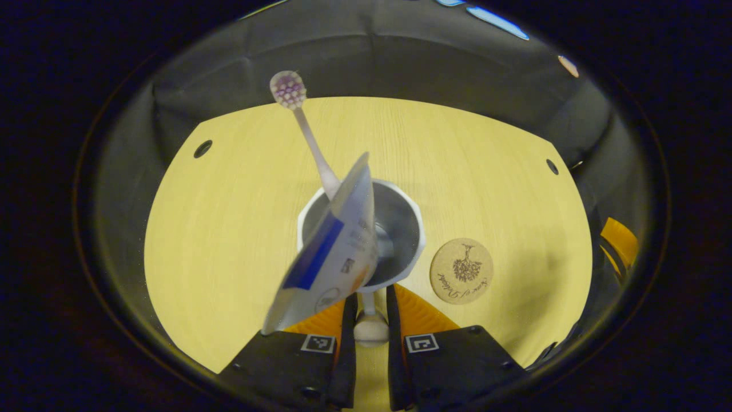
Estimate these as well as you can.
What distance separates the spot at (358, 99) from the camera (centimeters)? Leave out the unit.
28.9
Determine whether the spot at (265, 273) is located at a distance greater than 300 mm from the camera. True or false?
False
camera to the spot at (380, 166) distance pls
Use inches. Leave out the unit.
8.8
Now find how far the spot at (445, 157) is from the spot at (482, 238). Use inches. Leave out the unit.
5.5
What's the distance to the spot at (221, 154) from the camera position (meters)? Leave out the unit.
0.228
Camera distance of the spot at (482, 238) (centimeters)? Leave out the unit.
19.3
